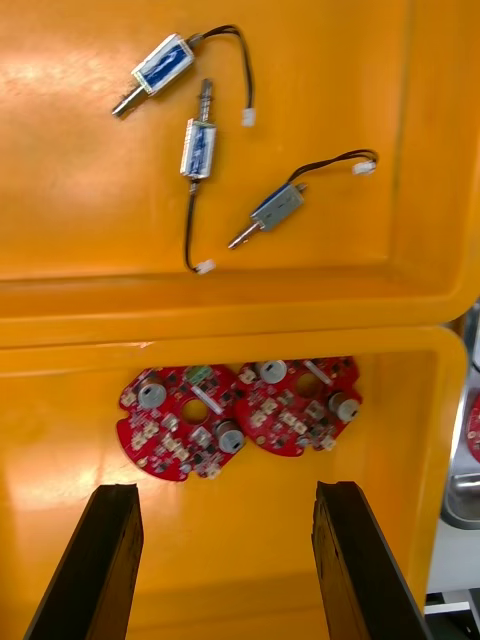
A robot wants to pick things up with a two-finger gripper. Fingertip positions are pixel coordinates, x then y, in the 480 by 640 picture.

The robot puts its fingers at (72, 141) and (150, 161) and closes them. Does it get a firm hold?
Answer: No

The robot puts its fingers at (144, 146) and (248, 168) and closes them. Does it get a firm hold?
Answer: Yes

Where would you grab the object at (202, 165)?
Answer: [[160, 146], [233, 164]]

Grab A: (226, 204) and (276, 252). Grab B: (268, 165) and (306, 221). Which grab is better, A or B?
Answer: B

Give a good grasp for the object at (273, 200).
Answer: [[263, 174], [301, 222]]

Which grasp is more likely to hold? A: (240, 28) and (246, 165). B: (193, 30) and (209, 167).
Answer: A

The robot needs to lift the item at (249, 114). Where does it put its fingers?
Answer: [[223, 90], [267, 92]]

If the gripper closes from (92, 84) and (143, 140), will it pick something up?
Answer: No

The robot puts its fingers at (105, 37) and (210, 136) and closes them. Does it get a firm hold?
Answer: No

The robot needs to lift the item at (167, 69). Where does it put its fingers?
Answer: [[125, 52], [172, 114]]

